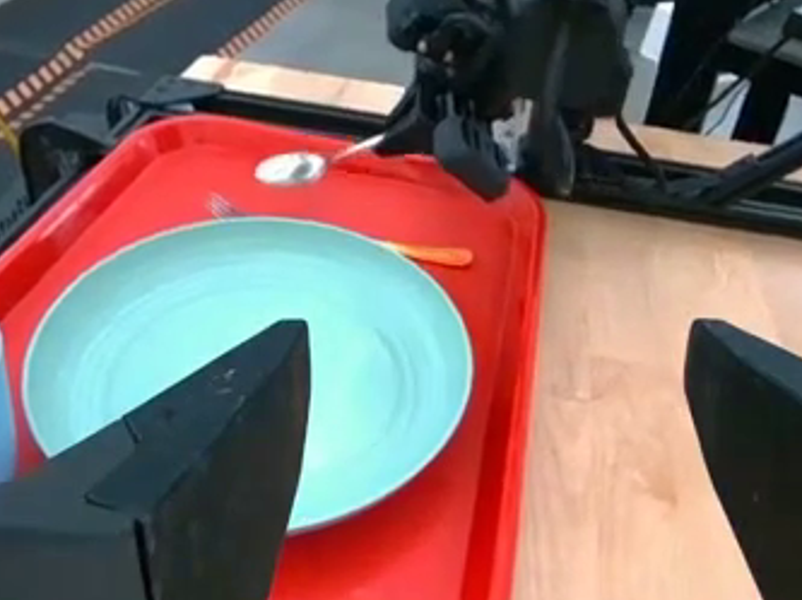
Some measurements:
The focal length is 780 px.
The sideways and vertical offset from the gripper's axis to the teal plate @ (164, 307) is 0.18 m to the left and 0.16 m down.
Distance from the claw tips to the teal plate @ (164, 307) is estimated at 0.43 m.
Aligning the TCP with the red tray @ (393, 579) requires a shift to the left.
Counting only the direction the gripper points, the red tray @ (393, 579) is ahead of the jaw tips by 0.20 m.
